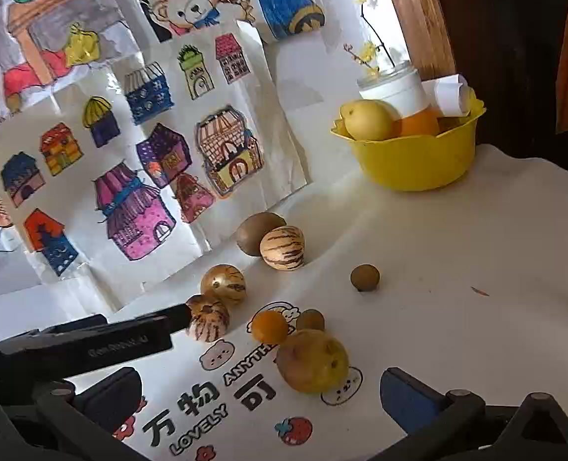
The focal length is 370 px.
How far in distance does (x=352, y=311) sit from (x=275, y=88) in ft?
1.016

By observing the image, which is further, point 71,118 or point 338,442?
point 71,118

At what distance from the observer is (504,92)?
0.572m

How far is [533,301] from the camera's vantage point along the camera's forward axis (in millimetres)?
276

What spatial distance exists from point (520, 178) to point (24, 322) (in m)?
0.655

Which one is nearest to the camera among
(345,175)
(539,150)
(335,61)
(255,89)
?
(255,89)

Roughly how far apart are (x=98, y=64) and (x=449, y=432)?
42.5cm

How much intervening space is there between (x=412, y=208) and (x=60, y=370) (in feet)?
1.363

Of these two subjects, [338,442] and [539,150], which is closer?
[338,442]

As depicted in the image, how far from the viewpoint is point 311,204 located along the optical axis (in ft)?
1.764

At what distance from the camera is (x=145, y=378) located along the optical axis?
14.06 inches

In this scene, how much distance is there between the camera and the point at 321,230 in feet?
1.557

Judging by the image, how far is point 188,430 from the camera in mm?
288

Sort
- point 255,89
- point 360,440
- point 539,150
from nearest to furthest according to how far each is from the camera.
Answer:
point 360,440
point 255,89
point 539,150

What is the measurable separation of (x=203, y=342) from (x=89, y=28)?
0.372 metres

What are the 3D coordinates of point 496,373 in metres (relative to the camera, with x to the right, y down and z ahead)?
(0.168, 0.104, 0.239)

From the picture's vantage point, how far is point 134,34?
1.158 feet

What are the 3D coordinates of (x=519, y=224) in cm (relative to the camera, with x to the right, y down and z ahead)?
(26.7, -1.6, 36.1)

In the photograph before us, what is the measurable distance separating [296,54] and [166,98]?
199 millimetres

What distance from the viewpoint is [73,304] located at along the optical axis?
0.376 metres

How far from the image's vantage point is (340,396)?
27.4cm

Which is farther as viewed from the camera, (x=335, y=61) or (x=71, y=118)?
(x=335, y=61)

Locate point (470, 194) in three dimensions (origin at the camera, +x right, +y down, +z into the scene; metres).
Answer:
(0.238, -0.053, 0.432)
